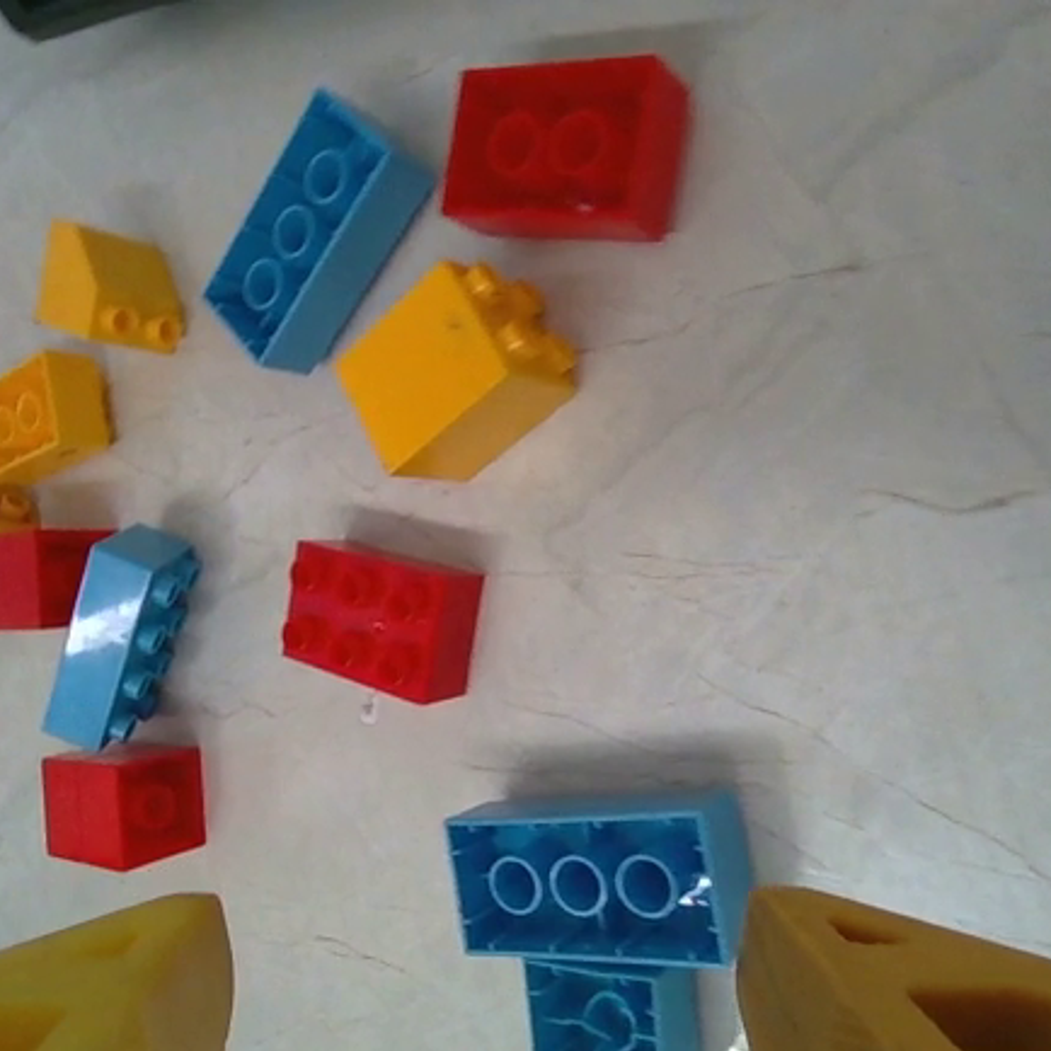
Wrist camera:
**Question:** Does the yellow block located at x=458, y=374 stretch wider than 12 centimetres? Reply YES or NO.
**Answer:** NO

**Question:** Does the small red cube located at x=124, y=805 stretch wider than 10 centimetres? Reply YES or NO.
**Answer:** NO

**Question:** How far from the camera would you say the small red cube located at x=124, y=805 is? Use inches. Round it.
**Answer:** About 11 inches.

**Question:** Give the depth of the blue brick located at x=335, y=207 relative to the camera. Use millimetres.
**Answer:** Roughly 237 millimetres.

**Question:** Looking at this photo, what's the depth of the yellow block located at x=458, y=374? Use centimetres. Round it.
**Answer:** It's roughly 20 centimetres from the lens.

